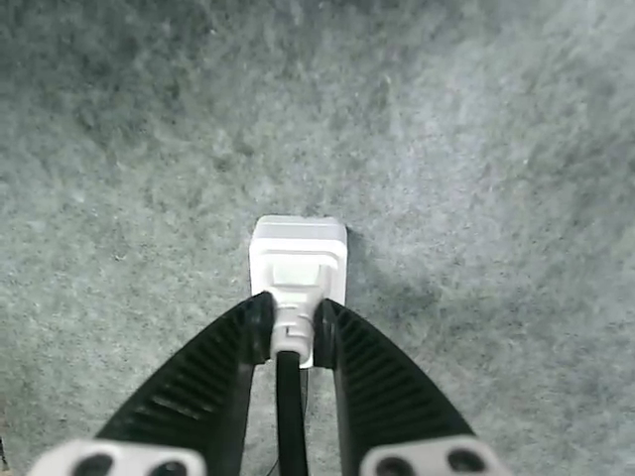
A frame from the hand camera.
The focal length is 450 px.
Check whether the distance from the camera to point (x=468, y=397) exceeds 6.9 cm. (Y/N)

Y

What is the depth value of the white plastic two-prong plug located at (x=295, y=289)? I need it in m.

Depth: 0.12 m.

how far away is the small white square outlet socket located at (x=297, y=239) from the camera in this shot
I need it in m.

0.12 m.

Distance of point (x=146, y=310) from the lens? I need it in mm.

Its depth is about 167 mm.

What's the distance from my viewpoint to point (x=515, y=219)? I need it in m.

Estimated at 0.13 m.

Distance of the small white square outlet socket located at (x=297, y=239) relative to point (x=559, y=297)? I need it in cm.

My estimate is 8 cm.

